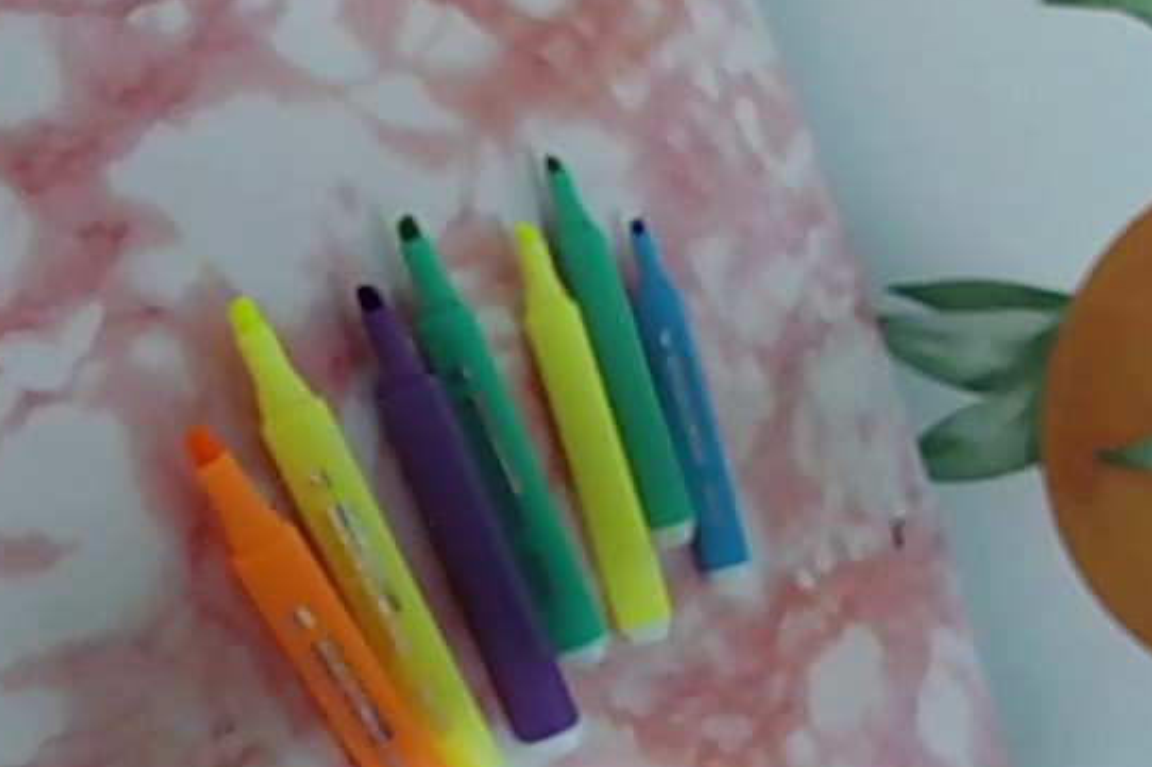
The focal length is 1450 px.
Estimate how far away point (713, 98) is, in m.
0.577
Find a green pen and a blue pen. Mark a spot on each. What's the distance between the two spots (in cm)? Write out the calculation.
Green pen: pixel (460, 360), depth ≈ 35.9 cm
Blue pen: pixel (659, 307), depth ≈ 45.1 cm
Offset in the image plane ≈ 7.0 cm
Depth offset = 45.1 - 35.9 = 9.2 cm
Total distance = sqrt(offset in the image plane^2 + depth offset^2) = sqrt(7.0^2 + 9.2^2) = 11.6 cm
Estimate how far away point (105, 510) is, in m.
0.269
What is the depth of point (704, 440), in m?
0.448
